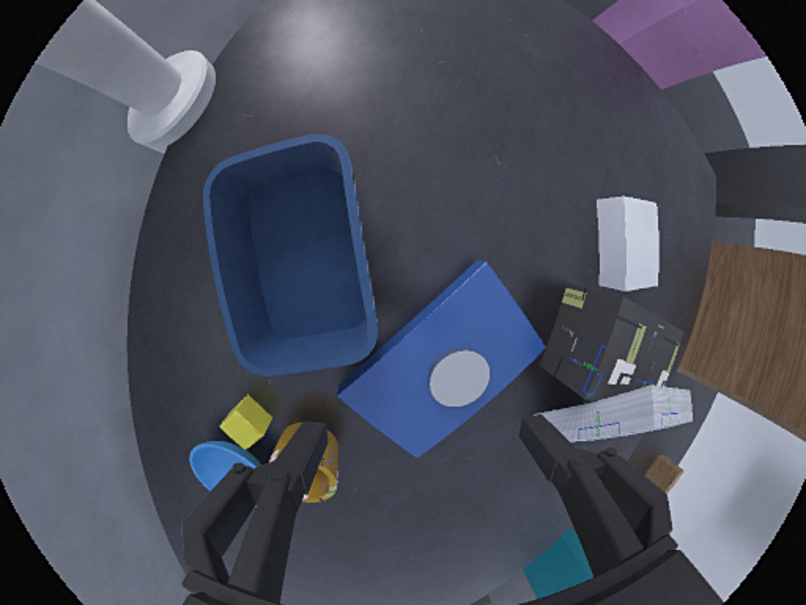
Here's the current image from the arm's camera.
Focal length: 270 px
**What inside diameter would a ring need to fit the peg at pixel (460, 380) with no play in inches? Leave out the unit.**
1.7

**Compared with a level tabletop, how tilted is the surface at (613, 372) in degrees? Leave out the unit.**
0

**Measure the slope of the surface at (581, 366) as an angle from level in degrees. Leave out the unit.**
90

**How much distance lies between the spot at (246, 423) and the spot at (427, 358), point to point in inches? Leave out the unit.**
5.5

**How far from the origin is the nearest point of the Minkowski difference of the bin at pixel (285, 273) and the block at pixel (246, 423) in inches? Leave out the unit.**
2.3

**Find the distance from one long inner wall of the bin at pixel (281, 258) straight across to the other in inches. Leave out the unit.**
2.8

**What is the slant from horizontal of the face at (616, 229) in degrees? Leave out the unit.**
90

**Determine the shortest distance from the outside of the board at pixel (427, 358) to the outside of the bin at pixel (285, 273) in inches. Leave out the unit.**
0.7

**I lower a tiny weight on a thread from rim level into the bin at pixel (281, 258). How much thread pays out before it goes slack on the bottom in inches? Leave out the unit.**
2.0

